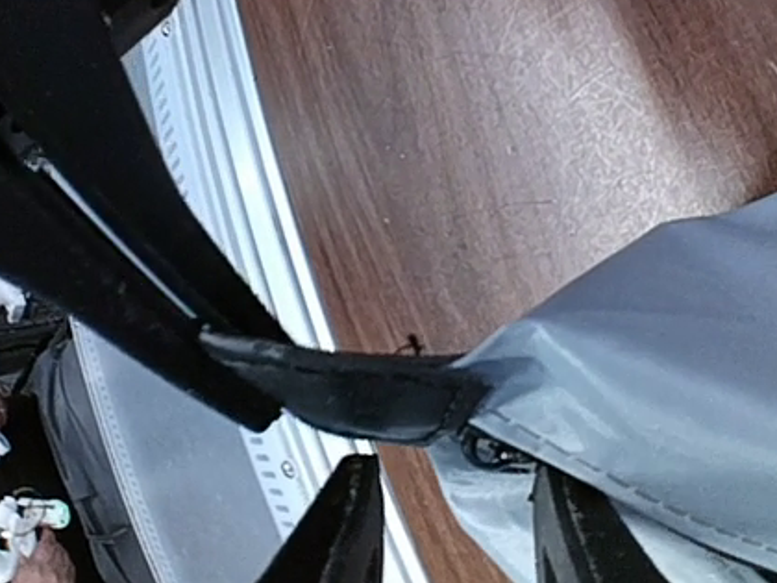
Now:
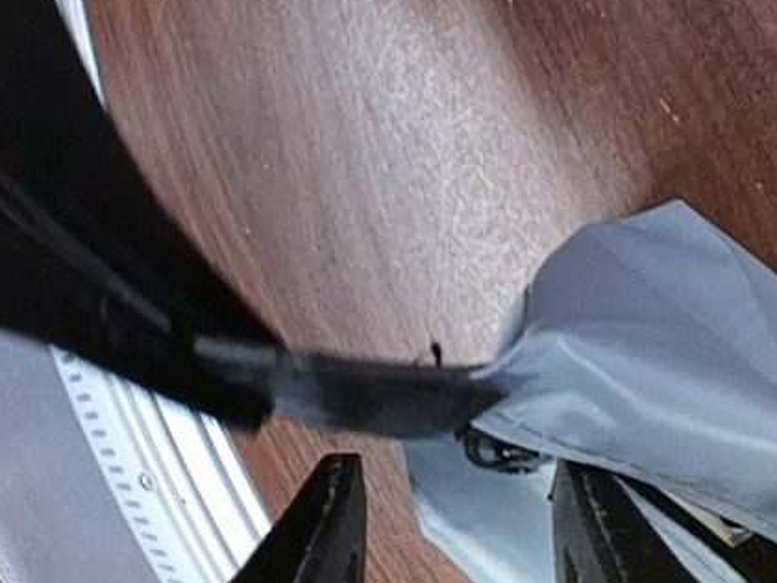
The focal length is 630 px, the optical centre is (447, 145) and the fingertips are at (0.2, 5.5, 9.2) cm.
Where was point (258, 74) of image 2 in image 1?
[393, 69]
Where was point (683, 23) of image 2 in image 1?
out of view
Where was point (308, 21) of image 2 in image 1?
[434, 14]
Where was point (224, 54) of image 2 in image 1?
[363, 52]
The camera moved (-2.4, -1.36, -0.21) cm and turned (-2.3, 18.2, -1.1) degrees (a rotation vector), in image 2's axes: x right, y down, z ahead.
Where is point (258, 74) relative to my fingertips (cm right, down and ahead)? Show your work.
Match in image 1: (393, 69)
Lens distortion: too large to triangulate
Depth ≈ 21.9 cm
Right of the camera ≈ -6.8 cm
Down from the camera ≈ -2.6 cm
From the fingertips = (right, down, depth) − fingertips = (-6.8, -2.6, 21.9) − (0.2, 5.5, 9.2) = (-7.0, -8.1, 12.7) cm
Would the fingertips close on that exact spot? no
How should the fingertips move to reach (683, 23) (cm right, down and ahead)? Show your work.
Match in image 1: out of view, so can't triangulate
Depth ≈ 15.7 cm
Right of the camera ≈ 6.3 cm
Down from the camera ≈ -3.3 cm
From the fingertips = (right, down, depth) − fingertips = (6.3, -3.3, 15.7) − (0.2, 5.5, 9.2) = (6.1, -8.8, 6.5) cm
Would the fingertips close on that exact spot? no
